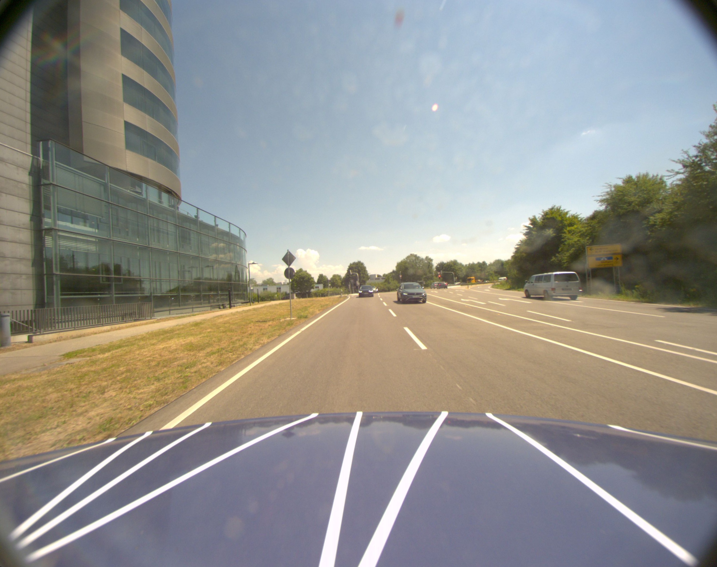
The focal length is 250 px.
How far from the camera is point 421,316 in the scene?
12.1 meters

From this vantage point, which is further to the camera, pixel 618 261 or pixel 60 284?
pixel 618 261

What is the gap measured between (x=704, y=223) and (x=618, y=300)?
25.7ft

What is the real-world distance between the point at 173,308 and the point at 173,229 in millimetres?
6443

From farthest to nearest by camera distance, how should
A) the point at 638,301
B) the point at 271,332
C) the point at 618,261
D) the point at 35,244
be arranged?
1. the point at 618,261
2. the point at 638,301
3. the point at 35,244
4. the point at 271,332

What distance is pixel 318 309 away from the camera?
687 inches

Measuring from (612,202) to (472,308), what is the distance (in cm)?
2150

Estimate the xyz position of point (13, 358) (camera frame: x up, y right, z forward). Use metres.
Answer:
(-2.40, -11.55, 8.39)

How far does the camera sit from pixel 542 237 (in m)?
33.4

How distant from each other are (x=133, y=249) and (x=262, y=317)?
34.3 feet

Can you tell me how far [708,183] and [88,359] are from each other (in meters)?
28.9

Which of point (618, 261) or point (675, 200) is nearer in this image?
point (675, 200)

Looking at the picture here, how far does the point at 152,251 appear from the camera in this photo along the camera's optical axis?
710 inches

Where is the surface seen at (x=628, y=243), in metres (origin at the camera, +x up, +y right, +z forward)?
(3.83, 24.12, 22.61)

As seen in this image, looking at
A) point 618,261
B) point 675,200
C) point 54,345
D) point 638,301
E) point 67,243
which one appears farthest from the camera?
point 618,261

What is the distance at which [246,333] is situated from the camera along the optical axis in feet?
32.5

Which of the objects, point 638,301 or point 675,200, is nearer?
point 638,301

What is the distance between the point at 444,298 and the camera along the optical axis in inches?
871

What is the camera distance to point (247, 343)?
7.80 meters

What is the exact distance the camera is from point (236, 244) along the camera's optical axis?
2804 centimetres

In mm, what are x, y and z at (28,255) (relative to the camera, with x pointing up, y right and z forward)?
(1435, -15336, 11637)

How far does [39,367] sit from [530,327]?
14.9 meters

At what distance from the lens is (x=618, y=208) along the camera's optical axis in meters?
23.0
